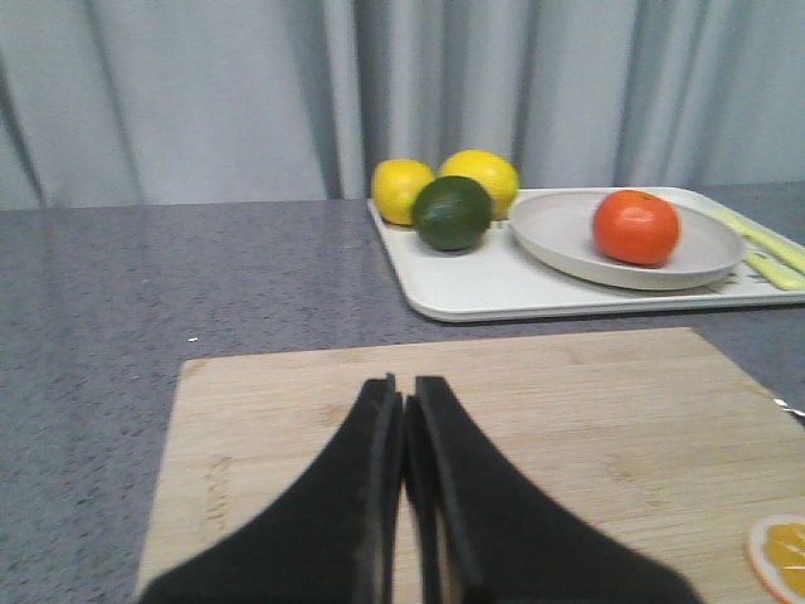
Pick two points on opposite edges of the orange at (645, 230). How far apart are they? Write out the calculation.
True size: about 6.9 cm
Edges: (595, 213), (677, 241)
Apparent size = sqrt((677 - 595)^2 + (241 - 213)^2) = 87 px
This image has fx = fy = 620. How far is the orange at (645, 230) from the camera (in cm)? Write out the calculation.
Distance from the camera = focal length * true size / apparent size = 620 * 6.9 / 87 = 49.2 cm
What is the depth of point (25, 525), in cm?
27.3
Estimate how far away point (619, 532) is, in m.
0.263
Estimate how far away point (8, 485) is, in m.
0.294
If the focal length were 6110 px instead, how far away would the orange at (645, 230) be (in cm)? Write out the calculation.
Distance from the camera = focal length * true size / apparent size = 6110 * 6.9 / 87 = 484.6 cm
